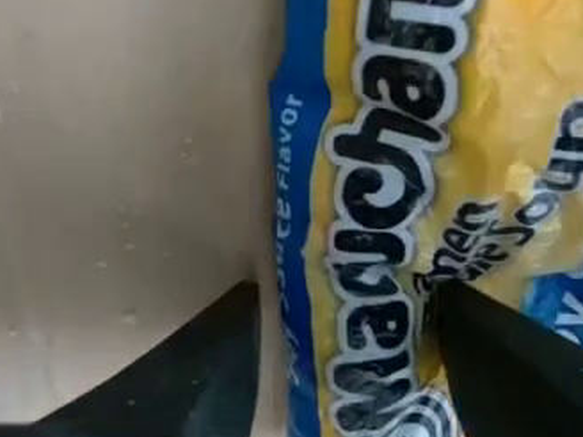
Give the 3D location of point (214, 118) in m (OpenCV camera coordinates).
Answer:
(-0.012, -0.016, 0.092)

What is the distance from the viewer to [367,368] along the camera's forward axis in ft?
0.323

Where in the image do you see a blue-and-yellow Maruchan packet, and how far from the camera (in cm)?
[484,148], 8.1 cm

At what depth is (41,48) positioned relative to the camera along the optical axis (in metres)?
0.077

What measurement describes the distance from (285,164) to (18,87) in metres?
0.038

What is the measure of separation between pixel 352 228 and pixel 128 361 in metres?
0.048

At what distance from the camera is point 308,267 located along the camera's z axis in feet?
0.301

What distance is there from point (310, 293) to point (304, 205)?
0.016 metres

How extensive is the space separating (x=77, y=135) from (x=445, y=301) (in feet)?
0.216

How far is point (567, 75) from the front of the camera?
79 millimetres

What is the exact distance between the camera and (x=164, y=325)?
4.10 inches

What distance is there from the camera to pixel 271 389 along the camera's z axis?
0.124m

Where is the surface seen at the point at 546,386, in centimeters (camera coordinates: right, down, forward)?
(3.1, 2.0, 6.9)

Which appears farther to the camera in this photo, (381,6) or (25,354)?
(25,354)

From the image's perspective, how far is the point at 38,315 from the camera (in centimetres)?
9.2

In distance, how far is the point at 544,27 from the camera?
0.076 metres
